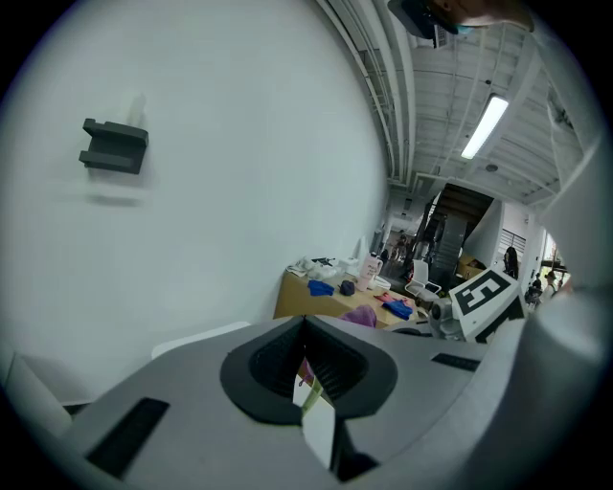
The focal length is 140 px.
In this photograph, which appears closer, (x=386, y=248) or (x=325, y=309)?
(x=325, y=309)

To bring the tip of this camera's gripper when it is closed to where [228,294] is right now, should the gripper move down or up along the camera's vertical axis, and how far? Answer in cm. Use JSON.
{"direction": "down", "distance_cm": 15.8}

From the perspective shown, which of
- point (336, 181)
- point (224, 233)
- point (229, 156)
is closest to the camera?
point (229, 156)

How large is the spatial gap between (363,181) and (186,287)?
72.22 inches

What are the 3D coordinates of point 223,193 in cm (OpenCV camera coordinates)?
(-28.4, -18.4, 44.8)

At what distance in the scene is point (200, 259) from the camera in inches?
17.51

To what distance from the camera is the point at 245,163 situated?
0.470 metres

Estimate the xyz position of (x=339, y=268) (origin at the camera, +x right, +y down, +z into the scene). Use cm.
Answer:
(27.3, 17.6, 113.4)

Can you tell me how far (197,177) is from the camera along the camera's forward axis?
360 millimetres

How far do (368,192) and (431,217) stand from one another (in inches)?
109.18

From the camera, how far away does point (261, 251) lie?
0.671m

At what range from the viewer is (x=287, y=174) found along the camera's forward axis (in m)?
0.653

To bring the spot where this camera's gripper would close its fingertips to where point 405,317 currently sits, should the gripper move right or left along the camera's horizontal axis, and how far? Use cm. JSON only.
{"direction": "right", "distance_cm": 50.3}

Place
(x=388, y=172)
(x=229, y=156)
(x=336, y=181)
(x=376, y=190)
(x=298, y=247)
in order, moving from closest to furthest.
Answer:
1. (x=229, y=156)
2. (x=298, y=247)
3. (x=336, y=181)
4. (x=376, y=190)
5. (x=388, y=172)

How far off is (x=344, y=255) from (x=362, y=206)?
691 mm

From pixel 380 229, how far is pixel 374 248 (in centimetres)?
47.6

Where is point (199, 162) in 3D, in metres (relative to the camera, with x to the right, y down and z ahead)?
(-0.322, -0.258, 0.347)

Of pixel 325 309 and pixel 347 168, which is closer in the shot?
pixel 325 309

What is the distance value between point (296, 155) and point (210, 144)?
1.367 ft

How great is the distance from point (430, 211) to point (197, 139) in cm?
487.8

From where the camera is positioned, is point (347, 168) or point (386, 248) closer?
point (347, 168)

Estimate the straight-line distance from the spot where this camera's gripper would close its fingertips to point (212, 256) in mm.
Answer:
508

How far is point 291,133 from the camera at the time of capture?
578 mm

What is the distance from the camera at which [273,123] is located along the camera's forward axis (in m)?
0.489

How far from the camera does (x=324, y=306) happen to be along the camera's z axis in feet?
2.334

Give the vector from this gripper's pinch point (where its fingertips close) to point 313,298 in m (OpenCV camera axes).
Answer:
(0.036, 0.222, 0.633)

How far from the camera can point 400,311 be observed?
0.644m
